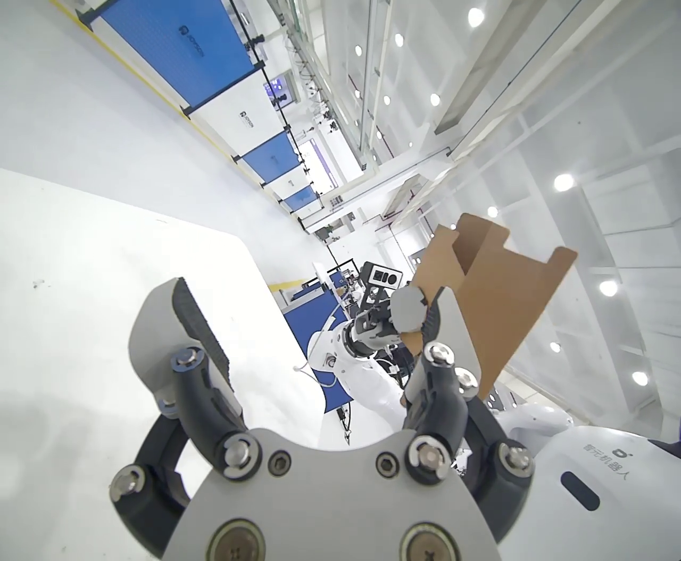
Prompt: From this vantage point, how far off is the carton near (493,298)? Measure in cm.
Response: 25.2 cm

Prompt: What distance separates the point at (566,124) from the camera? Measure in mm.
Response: 3189 mm

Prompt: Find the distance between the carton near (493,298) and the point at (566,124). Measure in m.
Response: 4.782 m

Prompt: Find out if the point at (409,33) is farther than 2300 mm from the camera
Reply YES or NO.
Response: YES

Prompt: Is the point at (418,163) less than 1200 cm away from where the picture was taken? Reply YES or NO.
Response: YES

